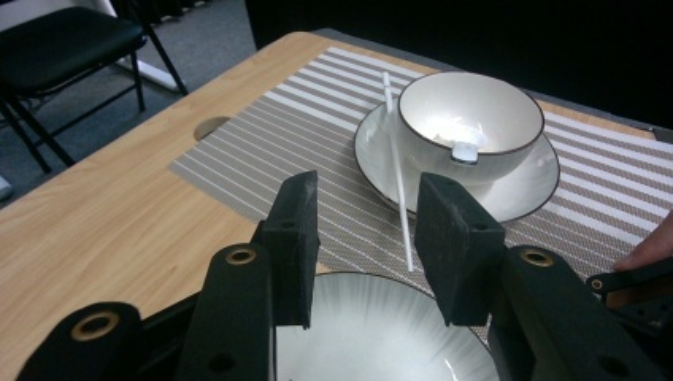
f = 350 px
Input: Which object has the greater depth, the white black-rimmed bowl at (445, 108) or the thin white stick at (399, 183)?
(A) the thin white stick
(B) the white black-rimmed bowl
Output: (B)
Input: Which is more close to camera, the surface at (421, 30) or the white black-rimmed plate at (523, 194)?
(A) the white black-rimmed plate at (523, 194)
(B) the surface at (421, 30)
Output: (A)
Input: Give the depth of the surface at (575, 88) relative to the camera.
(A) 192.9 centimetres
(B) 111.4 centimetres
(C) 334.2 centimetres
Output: (B)
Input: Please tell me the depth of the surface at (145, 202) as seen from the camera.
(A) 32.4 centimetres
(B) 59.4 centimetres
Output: (A)
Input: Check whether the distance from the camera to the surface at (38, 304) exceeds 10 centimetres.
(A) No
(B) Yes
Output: (B)
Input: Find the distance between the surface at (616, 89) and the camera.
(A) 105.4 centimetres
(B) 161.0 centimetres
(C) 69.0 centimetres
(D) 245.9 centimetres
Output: (A)
